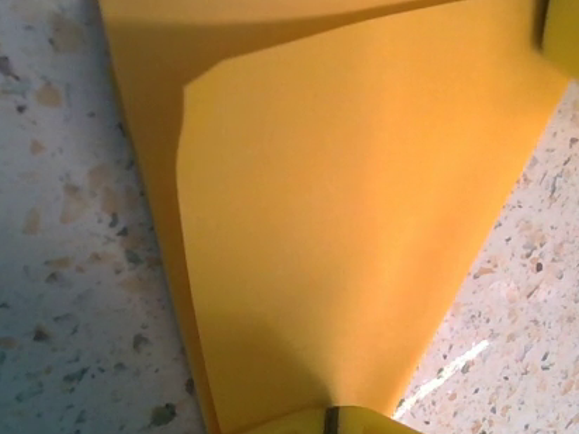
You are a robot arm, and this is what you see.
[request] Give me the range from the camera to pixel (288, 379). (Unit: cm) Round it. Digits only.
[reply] 8
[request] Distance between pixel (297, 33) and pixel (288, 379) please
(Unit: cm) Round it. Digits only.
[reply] 5
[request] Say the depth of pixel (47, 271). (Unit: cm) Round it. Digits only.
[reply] 7
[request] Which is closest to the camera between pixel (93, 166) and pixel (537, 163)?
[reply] pixel (93, 166)
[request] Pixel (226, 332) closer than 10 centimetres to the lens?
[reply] yes
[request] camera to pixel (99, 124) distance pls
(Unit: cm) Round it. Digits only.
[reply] 7
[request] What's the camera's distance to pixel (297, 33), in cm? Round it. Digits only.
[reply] 7
